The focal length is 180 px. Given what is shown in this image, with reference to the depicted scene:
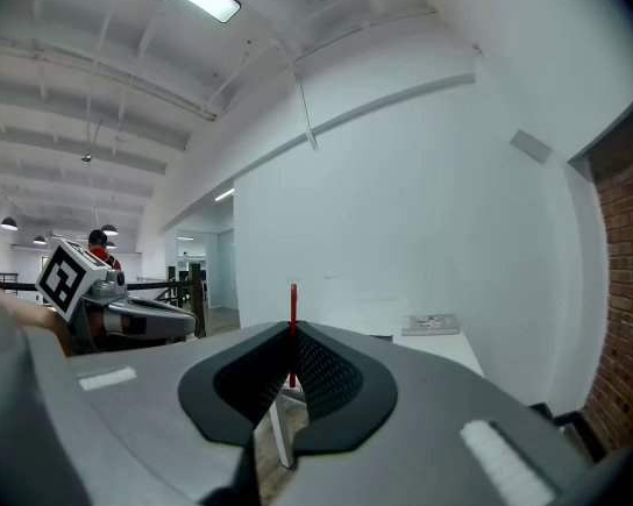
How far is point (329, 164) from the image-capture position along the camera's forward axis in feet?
3.607

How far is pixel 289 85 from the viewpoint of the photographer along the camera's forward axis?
1.192 metres

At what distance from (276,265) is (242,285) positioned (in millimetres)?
470

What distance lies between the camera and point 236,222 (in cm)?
157.5

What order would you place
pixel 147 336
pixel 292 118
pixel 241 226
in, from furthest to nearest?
pixel 241 226
pixel 292 118
pixel 147 336

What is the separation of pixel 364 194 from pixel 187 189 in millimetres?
2579

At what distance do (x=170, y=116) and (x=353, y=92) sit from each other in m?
2.806

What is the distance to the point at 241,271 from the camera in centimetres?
153.6

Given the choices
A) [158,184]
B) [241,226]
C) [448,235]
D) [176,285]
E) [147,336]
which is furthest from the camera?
[158,184]

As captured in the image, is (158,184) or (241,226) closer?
(241,226)

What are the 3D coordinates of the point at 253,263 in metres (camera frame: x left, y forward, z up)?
(0.546, 1.456, -0.096)

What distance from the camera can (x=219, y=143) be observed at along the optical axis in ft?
5.629

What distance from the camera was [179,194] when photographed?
231.5 cm

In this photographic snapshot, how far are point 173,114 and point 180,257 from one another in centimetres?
342.6

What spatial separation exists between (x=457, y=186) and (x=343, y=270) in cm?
78.3

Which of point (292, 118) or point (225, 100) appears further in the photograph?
point (225, 100)

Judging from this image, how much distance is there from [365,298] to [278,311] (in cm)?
68.5

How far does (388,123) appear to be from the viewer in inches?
35.36

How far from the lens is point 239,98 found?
5.041 feet

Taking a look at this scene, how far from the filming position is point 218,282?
4377 millimetres

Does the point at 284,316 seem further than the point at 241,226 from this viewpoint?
No

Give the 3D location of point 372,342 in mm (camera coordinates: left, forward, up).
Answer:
(-28, 82, -45)

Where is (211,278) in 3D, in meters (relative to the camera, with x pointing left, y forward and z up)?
(2.818, 4.235, -0.736)
